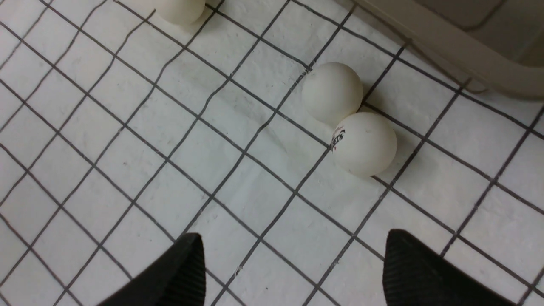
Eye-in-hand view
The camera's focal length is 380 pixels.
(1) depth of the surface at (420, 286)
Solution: 9.2 cm
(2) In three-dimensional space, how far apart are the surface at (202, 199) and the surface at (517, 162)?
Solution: 16.2 cm
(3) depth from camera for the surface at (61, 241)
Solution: 22.9 cm
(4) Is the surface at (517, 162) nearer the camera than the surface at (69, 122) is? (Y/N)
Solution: Y
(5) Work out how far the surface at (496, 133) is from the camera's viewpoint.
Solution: 19.0 cm
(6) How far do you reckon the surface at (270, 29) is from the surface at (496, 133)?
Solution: 13.1 cm
